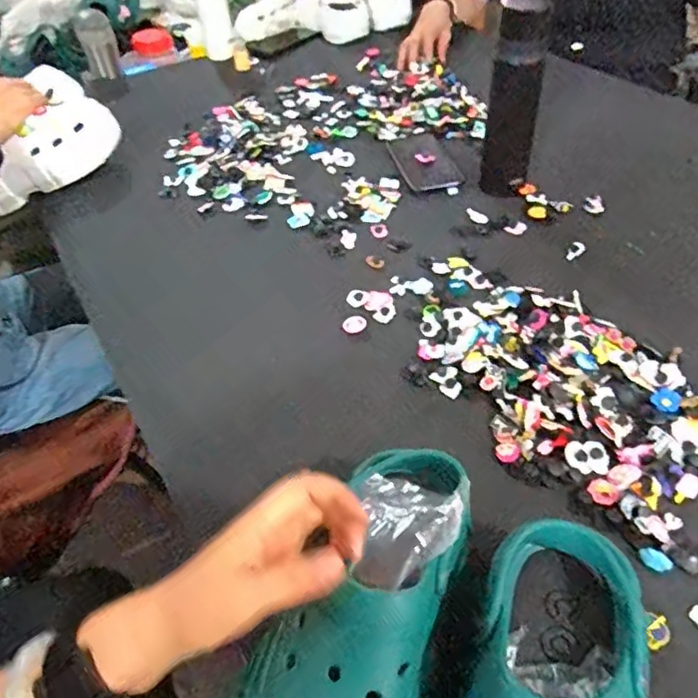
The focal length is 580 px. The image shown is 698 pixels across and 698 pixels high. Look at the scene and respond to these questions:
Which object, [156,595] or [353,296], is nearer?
[156,595]

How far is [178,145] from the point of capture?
0.97 m

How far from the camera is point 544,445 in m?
0.52

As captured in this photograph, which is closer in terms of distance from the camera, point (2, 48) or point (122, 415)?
point (122, 415)

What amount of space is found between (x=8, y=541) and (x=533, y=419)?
87.1 centimetres

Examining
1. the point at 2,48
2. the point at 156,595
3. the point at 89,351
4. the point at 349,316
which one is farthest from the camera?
the point at 2,48

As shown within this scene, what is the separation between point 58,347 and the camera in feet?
3.35

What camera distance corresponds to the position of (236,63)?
44.86 inches

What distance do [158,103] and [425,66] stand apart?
51.0 cm

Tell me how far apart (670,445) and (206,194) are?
2.239 ft

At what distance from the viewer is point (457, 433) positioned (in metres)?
0.54

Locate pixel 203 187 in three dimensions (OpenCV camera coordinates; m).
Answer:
(-0.220, -0.243, 0.872)

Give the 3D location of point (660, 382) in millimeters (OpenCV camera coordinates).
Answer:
(297, 32, 551)

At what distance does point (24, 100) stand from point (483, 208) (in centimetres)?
68.5

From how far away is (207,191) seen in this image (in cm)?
85.8

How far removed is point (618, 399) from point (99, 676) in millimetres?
474

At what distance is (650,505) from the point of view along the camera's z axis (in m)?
0.47

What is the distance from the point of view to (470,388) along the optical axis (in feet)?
1.88

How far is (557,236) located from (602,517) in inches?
15.35

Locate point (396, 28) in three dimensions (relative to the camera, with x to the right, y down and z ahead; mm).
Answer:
(109, -727, 1310)

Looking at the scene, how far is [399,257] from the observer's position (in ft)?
2.38

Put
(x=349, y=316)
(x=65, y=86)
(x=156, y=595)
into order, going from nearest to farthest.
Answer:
(x=156, y=595) → (x=349, y=316) → (x=65, y=86)

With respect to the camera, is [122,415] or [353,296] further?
[122,415]
